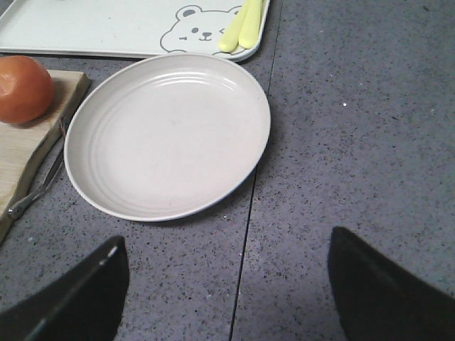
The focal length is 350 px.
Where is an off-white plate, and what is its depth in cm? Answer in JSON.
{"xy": [168, 135], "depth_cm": 34.9}
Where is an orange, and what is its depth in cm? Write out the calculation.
Pixel: (23, 89)
Endpoints: (27, 57), (27, 122)
Size in the image = 122 - 57 = 65 px
Actual size ≈ 6.6 cm
Distance = focal length * actual size / size in the image = 350 * 6.6 / 65 = 35.5 cm
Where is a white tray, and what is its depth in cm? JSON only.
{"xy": [92, 27], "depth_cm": 46.8}
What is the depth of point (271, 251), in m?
0.270
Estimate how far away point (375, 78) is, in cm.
35.1
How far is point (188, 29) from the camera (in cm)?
43.7
